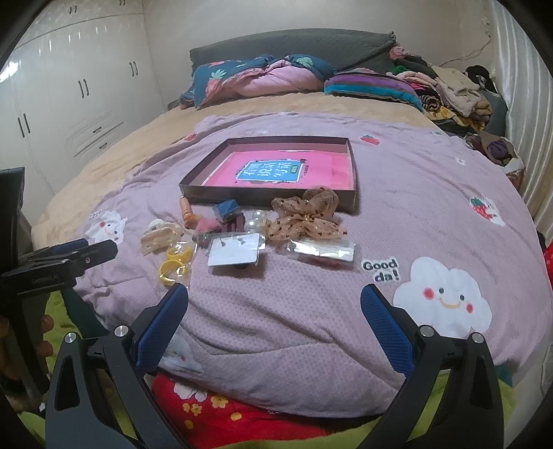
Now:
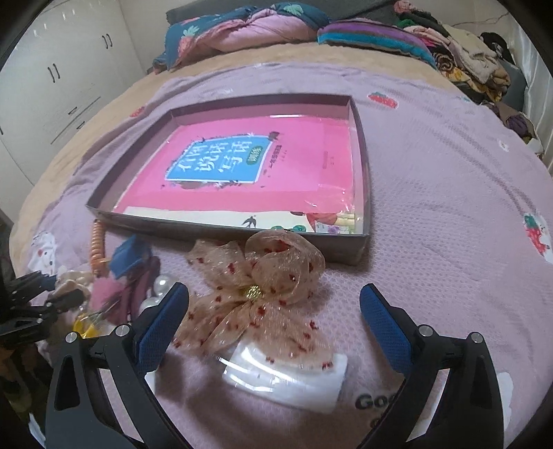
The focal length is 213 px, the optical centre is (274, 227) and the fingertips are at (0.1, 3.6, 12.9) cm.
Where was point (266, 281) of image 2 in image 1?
[313, 208]
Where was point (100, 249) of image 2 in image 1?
[190, 211]
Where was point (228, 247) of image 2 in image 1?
[293, 198]
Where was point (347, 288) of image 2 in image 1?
[349, 219]
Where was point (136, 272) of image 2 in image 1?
[230, 216]
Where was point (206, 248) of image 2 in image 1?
[281, 199]
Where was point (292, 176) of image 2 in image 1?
[316, 179]
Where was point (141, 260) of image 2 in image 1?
[236, 209]
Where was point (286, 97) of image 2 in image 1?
[306, 138]
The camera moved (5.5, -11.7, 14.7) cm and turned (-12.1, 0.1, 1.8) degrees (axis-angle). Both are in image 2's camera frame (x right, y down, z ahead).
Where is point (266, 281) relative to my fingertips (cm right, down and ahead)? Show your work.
In image 1: (313, 208)
Lens distortion: small
With the camera's turn undone = (313, 208) rotated by (12.1, -0.1, -1.8) degrees = (313, 160)
Disparity in y = 160 − 281 = -121 px
Pixels from centre = 160 − 227 = -67 px
Depth = (focal length × move down − pixels from centre × move ahead) / disparity = (213 × (-11.7) − (-67) × 14.7) / (-121) = (-2492.1 − (-984.9)) / (-121) = -1507.2 / (-121) = 12.5 cm
Right of the camera ≈ -0.5 cm
Down from the camera ≈ 3.3 cm
Offset = (right, down, depth) − fingertips = (-0.5, 3.3, 12.5) − (0.1, 3.6, 12.9) = (-0.6, -0.3, -0.4) cm
Between the fingers? yes
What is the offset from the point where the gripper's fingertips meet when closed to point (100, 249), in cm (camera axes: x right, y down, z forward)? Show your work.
In image 1: (190, 211)
Lens distortion: too large to triangulate
Estimated depth ≈ 18.1 cm
Right of the camera ≈ -19.9 cm
Down from the camera ≈ 2.5 cm
Offset = (right, down, depth) − fingertips = (-19.9, 2.5, 18.1) − (0.1, 3.6, 12.9) = (-20.0, -1.1, 5.2) cm
Between the fingers? no
